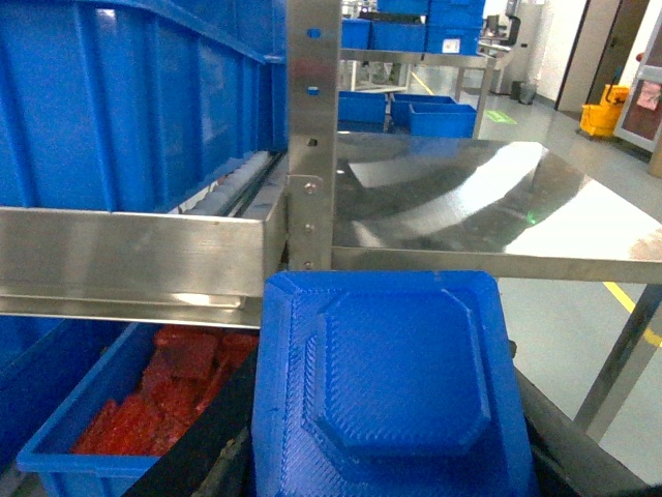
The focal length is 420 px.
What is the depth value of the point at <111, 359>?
77.3 cm
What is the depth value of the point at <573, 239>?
63.6 cm
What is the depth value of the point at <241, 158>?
63.3 cm
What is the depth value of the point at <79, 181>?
32.1 cm
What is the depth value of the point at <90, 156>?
31.3 cm
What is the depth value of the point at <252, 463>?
6.4 cm
